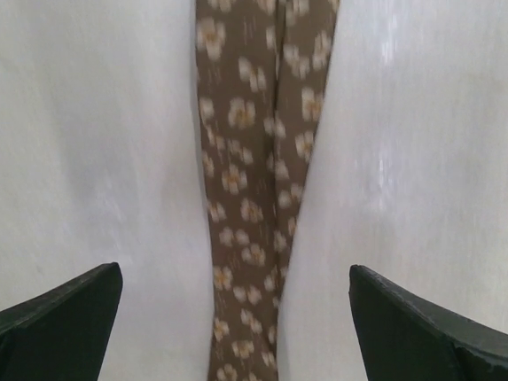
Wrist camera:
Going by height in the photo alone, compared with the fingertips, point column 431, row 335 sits lower.
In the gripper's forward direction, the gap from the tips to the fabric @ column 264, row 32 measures 77 mm.
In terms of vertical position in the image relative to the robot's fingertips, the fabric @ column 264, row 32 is further up.
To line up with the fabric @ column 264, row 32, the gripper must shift right.
